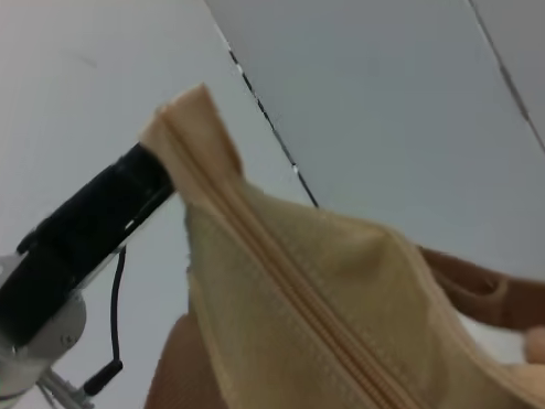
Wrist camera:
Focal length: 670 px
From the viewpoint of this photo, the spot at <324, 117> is 73.2 cm away.
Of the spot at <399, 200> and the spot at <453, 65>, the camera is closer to the spot at <453, 65>.
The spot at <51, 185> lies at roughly 77.6 cm from the camera.
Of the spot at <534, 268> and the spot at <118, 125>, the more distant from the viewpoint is the spot at <118, 125>.
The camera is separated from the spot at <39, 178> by 77.1 cm.
